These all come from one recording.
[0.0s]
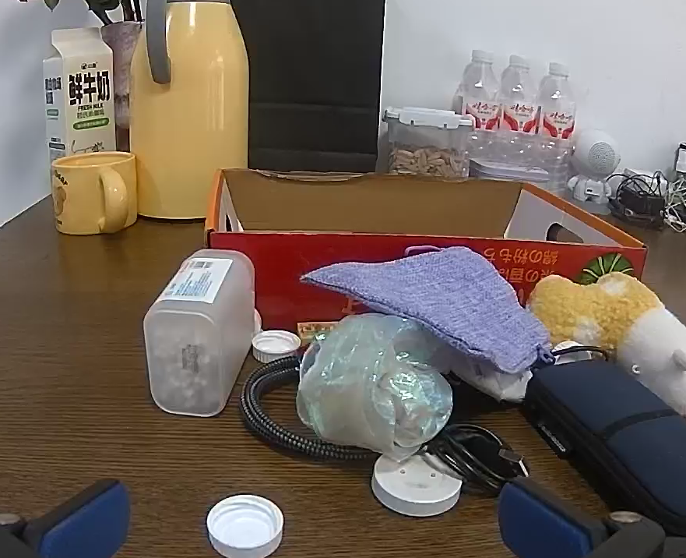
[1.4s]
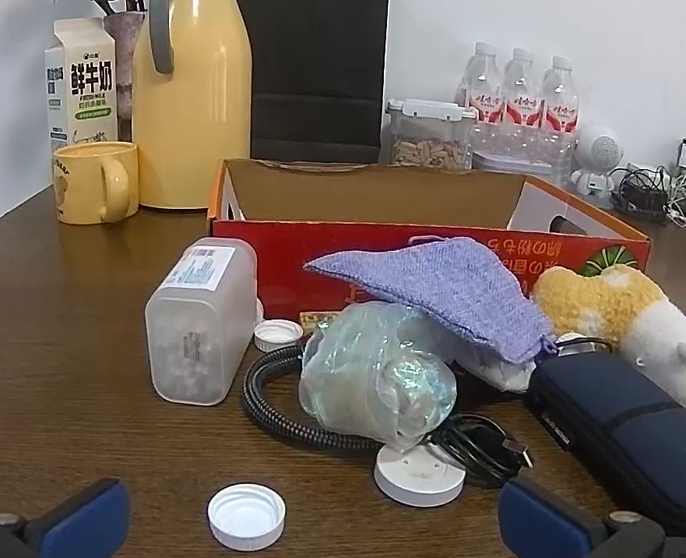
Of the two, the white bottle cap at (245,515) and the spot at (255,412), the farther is the spot at (255,412).
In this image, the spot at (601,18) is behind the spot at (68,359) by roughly 19.5 inches.
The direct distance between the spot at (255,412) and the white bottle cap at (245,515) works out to 2.8 inches.
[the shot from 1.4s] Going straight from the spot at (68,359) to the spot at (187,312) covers 4.4 inches.
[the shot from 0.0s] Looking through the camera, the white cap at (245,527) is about 8.2 inches away.
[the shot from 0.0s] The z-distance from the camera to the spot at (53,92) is 25.4 inches.
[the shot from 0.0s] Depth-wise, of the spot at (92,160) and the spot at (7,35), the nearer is the spot at (92,160).
